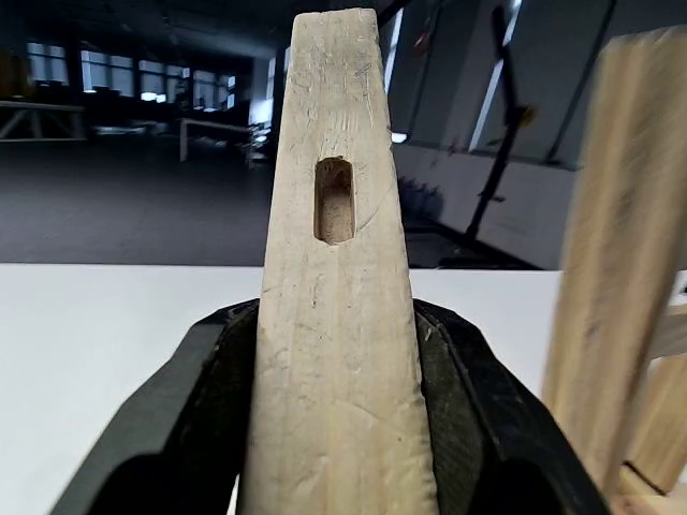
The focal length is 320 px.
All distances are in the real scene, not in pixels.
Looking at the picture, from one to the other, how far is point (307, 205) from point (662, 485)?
0.29 metres

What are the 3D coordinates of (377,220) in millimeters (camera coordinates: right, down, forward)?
(9, -17, 90)

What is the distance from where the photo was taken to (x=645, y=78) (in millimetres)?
106

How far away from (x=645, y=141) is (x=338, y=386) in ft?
0.43

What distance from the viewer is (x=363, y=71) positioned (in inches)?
4.59

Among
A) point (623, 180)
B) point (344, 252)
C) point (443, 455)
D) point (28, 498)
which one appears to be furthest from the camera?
point (28, 498)

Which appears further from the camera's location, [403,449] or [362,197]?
[362,197]

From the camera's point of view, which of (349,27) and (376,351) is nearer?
(376,351)

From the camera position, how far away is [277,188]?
0.10 meters

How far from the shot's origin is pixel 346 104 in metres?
0.11

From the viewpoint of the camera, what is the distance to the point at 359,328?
0.08 m

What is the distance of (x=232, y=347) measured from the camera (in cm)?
6.9

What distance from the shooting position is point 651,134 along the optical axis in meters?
0.11

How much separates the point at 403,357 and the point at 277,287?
36mm

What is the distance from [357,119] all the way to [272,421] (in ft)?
0.30

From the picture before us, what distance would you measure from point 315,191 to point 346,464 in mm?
71

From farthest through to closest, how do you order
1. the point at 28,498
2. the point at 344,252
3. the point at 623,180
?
1. the point at 28,498
2. the point at 623,180
3. the point at 344,252

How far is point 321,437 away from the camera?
6.9 centimetres

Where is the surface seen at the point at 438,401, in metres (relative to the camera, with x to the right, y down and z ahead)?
(0.019, 0.025, 0.066)

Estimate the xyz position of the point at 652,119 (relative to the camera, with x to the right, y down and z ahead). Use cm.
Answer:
(10.3, -5.4, 10.8)

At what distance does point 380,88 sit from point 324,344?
9.1 centimetres

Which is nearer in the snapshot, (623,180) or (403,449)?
(403,449)

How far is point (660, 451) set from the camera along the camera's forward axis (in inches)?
8.13
